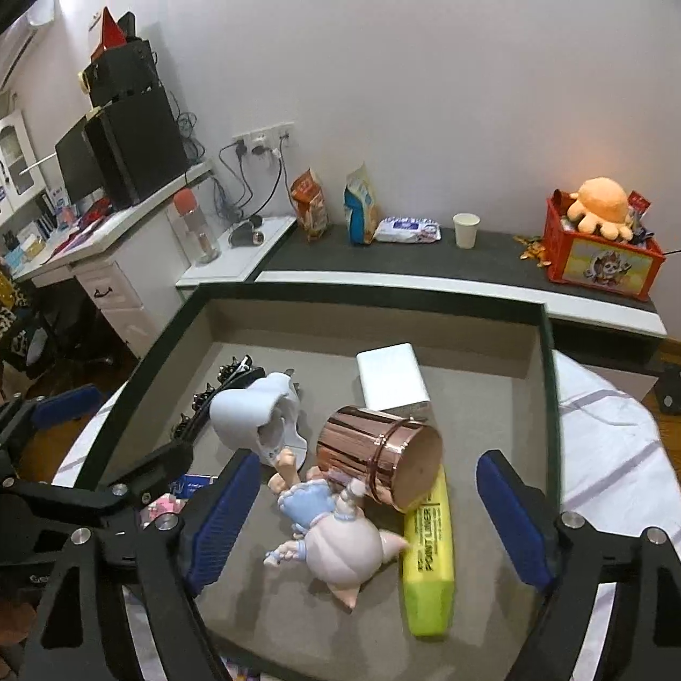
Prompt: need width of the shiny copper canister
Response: Around 3.6 cm

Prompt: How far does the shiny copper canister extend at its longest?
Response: Around 6.5 cm

